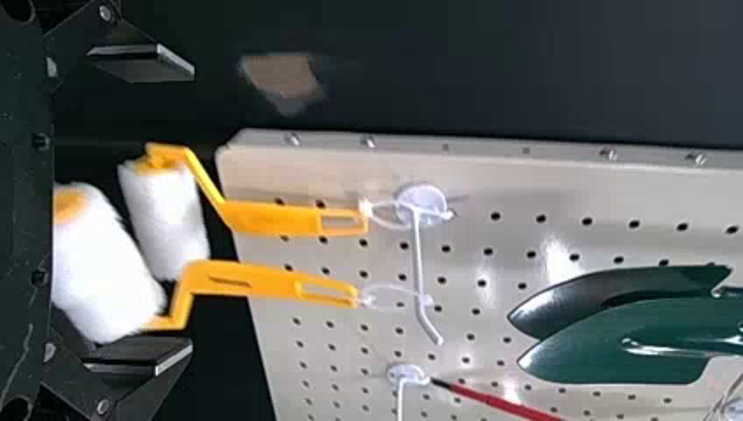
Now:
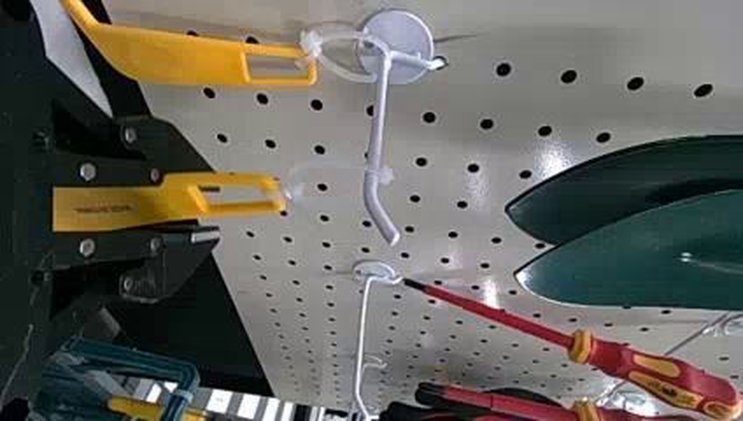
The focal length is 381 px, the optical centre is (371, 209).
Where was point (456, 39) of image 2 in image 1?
[462, 199]
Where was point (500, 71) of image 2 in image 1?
[493, 217]
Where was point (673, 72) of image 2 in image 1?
[611, 214]
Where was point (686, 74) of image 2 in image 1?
[619, 215]
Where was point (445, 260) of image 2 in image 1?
[466, 359]
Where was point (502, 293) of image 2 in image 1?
[518, 388]
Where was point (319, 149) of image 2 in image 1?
[364, 274]
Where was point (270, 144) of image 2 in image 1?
[325, 271]
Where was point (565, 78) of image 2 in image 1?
[538, 219]
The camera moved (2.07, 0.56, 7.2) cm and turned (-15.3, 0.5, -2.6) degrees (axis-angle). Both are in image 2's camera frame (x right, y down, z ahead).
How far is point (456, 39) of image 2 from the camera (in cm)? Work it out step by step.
Same point in image 1: (462, 199)
Lens distortion: small
Corrected for the turn = (462, 199) rotated by (15.3, -0.5, 2.6) degrees = (465, 98)
Disparity in y = 98 - 39 = 59 px
Pixels from centre = 98 - 209 = -111 px
Depth = (focal length * move down - pixels from centre * move ahead) / disparity = (381 * 0.56 - (-111) * 7.2) / 59 = (213.36 - (-799.2)) / 59 = 1012.56 / 59 = 17.2 cm
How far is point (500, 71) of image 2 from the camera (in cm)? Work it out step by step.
Same point in image 1: (493, 217)
Lens distortion: small
Corrected for the turn = (493, 217) rotated by (15.3, -0.5, 2.6) degrees = (495, 119)
Disparity in y = 119 - 71 = 48 px
Pixels from centre = 119 - 209 = -90 px
Depth = (focal length * move down - pixels from centre * move ahead) / disparity = (381 * 0.56 - (-90) * 7.2) / 48 = (213.36 - (-648)) / 48 = 861.36 / 48 = 17.9 cm
